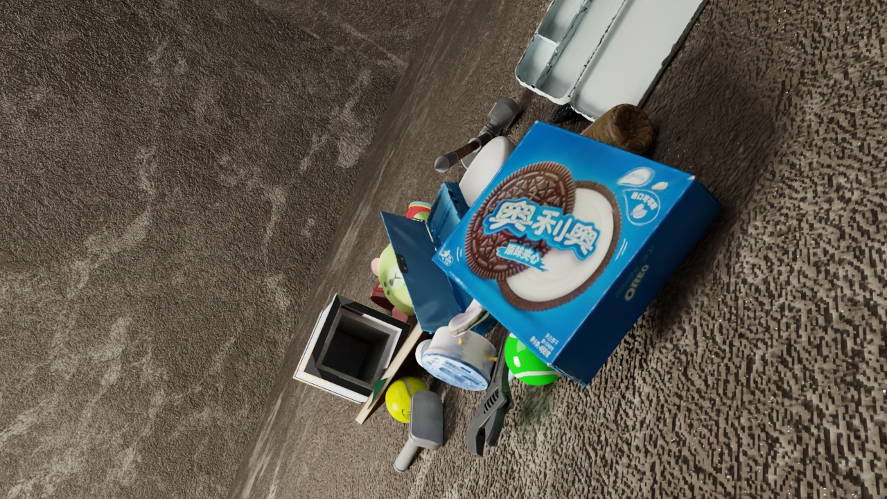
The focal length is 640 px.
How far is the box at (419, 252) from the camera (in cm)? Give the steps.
Edge pixels: (385, 211), (431, 333)
Real size parallel to the image plane ≈ 18.2 cm
Apparent size = sqrt((431 - 385)^2 + (333 - 211)^2) = 130 px
Depth = focal length * real size / apparent size = 640 * 18.2 / 130 = 89.6 cm
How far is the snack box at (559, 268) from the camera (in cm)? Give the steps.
Edge pixels: (677, 169), (535, 355)
Real size parallel to the image plane ≈ 22.7 cm
Apparent size = sqrt((677 - 535)^2 + (355 - 169)^2) = 234 px
Depth = focal length * real size / apparent size = 640 * 22.7 / 234 = 62.1 cm
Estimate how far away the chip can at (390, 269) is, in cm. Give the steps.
Edge pixels: (417, 200), (398, 317)
Real size parallel to the image plane ≈ 23.6 cm
Apparent size = sqrt((417 - 398)^2 + (317 - 200)^2) = 119 px
Depth = focal length * real size / apparent size = 640 * 23.6 / 119 = 126.9 cm
